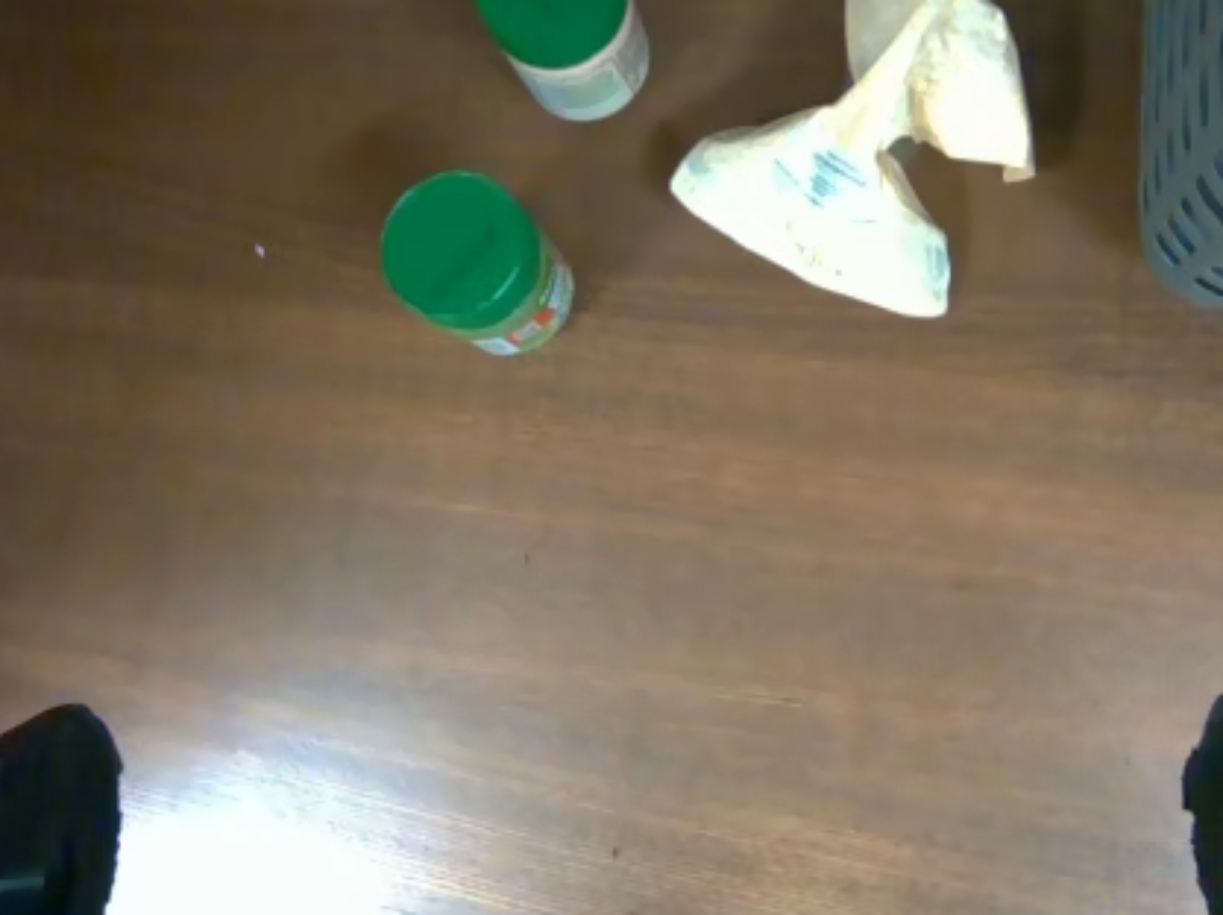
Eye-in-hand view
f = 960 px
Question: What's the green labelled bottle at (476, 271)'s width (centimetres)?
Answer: 6.3 centimetres.

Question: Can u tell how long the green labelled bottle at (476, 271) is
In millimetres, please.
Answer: 93 millimetres.

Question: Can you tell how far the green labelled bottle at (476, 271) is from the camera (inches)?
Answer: 16.1 inches.

